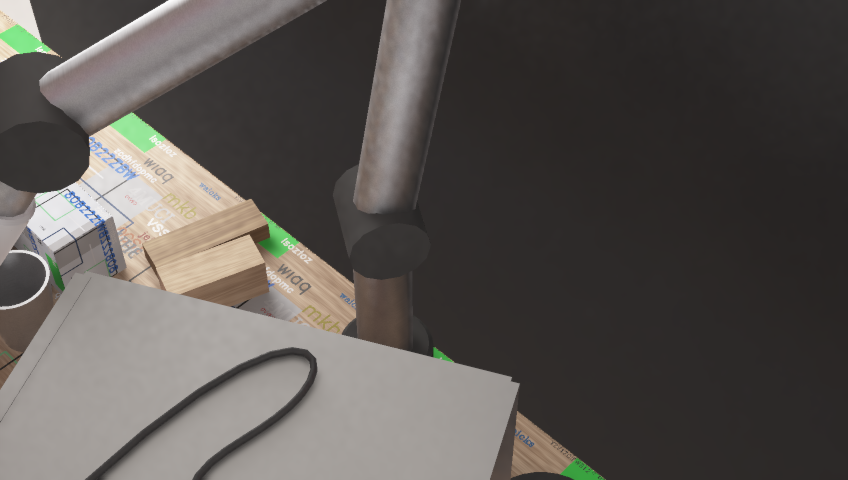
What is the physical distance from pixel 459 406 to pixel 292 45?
71.3 centimetres

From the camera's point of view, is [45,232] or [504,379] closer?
[504,379]

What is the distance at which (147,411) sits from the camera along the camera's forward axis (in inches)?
28.72

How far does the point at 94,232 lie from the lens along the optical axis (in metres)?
1.17

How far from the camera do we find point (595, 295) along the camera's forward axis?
1.21m

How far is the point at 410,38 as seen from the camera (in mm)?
846

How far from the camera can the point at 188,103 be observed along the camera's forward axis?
64.20 inches

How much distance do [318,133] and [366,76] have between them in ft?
0.53

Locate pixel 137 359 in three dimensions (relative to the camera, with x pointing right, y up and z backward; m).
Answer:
(-0.171, -0.071, -0.754)

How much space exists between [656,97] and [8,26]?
2.749ft

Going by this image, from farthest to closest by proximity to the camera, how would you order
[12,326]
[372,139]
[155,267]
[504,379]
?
1. [155,267]
2. [12,326]
3. [372,139]
4. [504,379]

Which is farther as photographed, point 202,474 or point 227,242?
point 227,242

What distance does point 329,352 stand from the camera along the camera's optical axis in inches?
29.82

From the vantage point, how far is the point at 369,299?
1.04 metres

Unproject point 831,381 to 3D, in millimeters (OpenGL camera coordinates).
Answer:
(332, -115, -1029)

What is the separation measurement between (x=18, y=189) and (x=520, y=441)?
1.593 feet

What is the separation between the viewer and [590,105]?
105.4 centimetres
